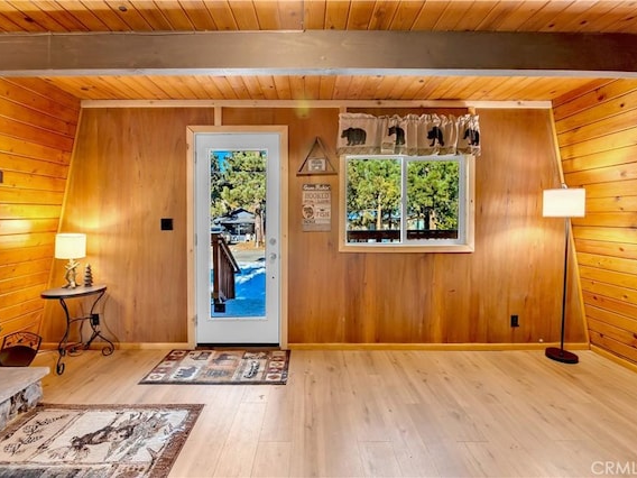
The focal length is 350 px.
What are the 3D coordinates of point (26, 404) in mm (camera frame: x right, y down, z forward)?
(-1963, 1114, 2436)

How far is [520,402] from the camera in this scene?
8.19ft

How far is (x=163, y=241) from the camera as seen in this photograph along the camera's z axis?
141 inches

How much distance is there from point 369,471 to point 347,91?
291 centimetres

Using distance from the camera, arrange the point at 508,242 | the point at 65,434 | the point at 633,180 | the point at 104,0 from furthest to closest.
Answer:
the point at 508,242
the point at 633,180
the point at 65,434
the point at 104,0

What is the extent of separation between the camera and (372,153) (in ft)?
11.1

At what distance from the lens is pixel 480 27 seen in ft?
6.65

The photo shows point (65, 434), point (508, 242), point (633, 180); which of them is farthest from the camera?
point (508, 242)

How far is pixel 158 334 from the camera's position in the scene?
142 inches

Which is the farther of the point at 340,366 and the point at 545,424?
the point at 340,366

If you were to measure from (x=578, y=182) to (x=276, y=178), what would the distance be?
2907 millimetres

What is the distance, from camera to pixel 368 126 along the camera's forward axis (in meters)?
3.38

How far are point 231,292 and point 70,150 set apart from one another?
2051 mm

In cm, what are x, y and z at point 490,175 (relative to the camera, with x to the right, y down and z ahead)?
(175, -64, 350)

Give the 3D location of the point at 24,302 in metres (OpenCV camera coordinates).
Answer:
(-2.67, 0.58, 3.29)

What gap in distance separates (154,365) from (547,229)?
401 cm

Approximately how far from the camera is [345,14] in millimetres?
1918

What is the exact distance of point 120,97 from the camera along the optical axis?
3416mm

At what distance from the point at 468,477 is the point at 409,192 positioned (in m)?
2.48

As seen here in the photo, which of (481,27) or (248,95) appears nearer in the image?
(481,27)

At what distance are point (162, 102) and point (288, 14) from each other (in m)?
2.07

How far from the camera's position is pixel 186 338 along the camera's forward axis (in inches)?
142

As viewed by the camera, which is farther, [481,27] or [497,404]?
[497,404]
